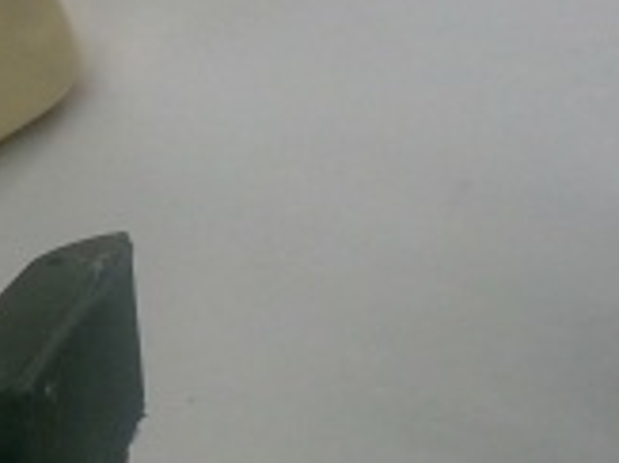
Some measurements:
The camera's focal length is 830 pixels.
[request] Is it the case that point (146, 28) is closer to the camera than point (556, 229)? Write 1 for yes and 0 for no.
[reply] 0
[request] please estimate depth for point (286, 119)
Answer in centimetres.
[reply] 22.7 cm.
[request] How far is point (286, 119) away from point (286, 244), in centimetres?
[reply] 4.2 cm.
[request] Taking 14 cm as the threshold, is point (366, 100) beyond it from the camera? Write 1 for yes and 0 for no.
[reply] 1
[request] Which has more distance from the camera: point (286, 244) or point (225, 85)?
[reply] Point (225, 85).
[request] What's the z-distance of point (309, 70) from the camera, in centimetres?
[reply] 23.8 cm.
